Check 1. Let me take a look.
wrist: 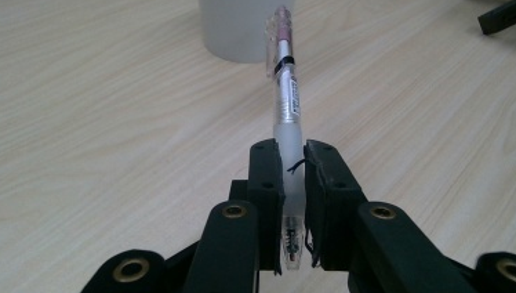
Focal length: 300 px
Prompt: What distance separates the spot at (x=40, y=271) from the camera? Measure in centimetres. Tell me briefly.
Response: Maybe 14.9 cm.

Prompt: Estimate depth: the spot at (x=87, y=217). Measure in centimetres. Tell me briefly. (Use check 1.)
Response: The spot at (x=87, y=217) sits about 16.8 cm away.

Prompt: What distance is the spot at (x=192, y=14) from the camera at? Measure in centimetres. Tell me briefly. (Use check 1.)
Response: Roughly 31.5 cm.

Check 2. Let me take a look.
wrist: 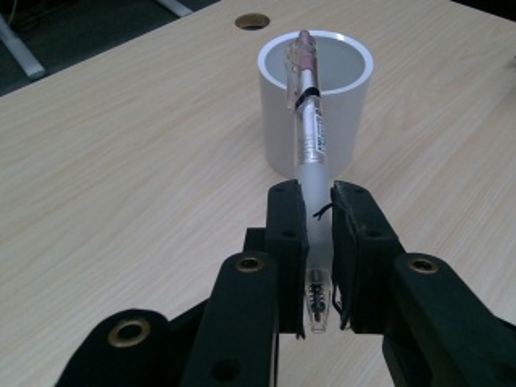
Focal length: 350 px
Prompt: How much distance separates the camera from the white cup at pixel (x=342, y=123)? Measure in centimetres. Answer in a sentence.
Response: The camera is 25.7 cm from the white cup at pixel (x=342, y=123).

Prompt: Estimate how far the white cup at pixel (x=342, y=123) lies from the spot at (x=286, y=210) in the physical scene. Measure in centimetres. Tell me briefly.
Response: Around 18.6 cm, point to point.

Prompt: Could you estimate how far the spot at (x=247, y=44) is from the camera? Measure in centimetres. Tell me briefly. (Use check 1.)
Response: It's 25.0 cm away.

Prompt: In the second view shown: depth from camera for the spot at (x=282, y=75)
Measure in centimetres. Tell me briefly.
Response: It's 29.6 cm away.

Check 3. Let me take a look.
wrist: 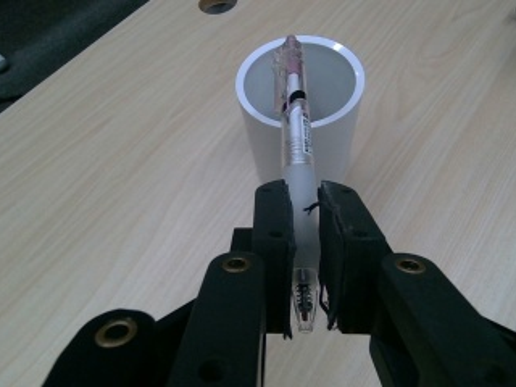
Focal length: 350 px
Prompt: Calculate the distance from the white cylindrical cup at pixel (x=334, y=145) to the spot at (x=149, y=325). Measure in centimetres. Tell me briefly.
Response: roughly 19.8 cm

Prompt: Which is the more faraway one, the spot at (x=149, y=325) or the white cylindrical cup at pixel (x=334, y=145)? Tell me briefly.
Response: Looks like the white cylindrical cup at pixel (x=334, y=145).

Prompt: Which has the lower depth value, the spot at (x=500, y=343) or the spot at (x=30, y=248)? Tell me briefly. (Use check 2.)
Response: Pretty sure it's the spot at (x=500, y=343).

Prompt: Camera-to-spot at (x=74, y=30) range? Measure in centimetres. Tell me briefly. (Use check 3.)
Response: Roughly 144.8 cm.

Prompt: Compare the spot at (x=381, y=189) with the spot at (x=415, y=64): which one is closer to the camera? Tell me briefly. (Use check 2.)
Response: Going with the spot at (x=381, y=189).

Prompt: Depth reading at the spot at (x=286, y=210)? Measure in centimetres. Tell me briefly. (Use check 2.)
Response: Around 8.9 cm.

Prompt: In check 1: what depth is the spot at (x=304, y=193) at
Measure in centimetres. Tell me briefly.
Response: That's 9.5 cm.

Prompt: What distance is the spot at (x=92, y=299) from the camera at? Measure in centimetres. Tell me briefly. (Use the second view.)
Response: That's 25.6 cm.

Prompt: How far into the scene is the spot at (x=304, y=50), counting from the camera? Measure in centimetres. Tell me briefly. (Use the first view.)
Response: I'd estimate 27.9 cm.

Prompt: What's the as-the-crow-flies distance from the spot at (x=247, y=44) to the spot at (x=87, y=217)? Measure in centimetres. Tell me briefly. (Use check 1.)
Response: Somewhere around 17.2 cm.

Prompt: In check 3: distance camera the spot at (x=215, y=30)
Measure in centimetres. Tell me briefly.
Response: It's about 41.3 cm away.

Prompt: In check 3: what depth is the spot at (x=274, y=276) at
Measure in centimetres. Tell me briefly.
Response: That's 7.8 cm.

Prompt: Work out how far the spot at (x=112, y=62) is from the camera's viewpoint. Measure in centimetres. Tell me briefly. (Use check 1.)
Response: Maybe 25.9 cm.

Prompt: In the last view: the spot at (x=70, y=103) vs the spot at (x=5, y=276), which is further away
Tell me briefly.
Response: I think the spot at (x=70, y=103).

